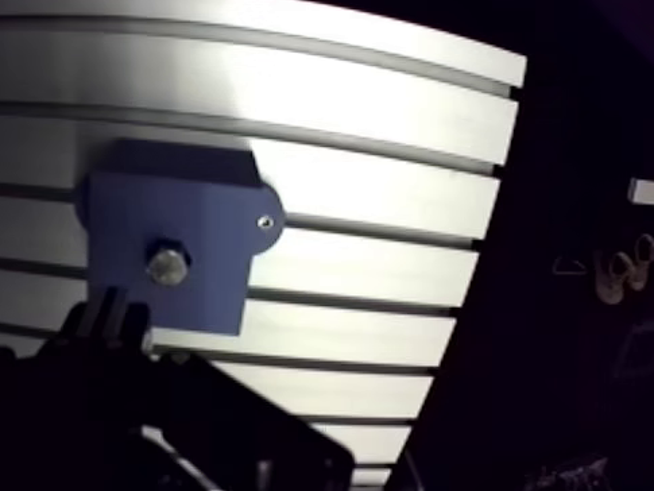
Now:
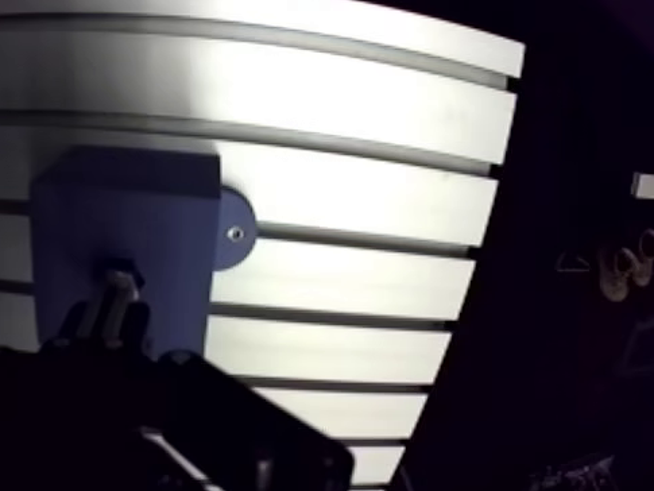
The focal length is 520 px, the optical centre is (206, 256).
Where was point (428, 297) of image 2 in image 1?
[435, 285]
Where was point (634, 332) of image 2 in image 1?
[629, 335]
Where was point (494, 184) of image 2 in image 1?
[497, 182]
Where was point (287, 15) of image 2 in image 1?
[317, 27]
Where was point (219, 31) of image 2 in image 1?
[256, 39]
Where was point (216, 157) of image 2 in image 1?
[249, 152]
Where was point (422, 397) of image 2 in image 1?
[428, 379]
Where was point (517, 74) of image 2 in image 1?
[519, 84]
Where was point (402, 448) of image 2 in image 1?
[408, 429]
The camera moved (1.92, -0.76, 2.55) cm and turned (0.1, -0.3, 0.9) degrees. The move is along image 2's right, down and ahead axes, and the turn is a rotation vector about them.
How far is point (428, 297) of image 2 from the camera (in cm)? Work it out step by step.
Match in image 1: (435, 285)
Lens distortion: too large to triangulate
Estimated depth ≈ 28.5 cm
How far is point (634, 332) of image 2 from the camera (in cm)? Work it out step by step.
Match in image 1: (629, 335)
Lens distortion: too large to triangulate
Estimated depth ≈ 143.1 cm
